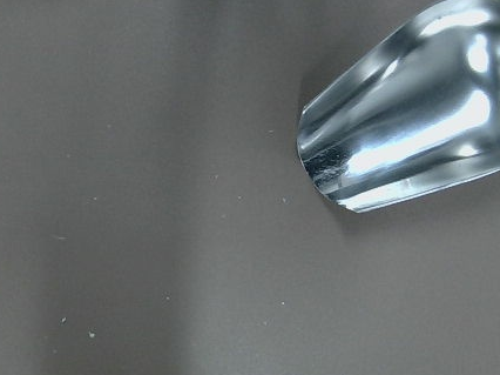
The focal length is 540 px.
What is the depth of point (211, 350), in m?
0.330
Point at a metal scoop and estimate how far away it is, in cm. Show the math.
Pixel: (459, 94)
Edges: (438, 3), (493, 171)
Size in the image = √((493 − 438)² + (171 − 3)²) = 177 px
Real size ≈ 9.6 cm
Distance from the camera = focal length × real size / size in the image = 540 × 9.6 / 177 = 29.3 cm
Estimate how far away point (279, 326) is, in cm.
33.0
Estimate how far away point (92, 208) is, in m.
0.329
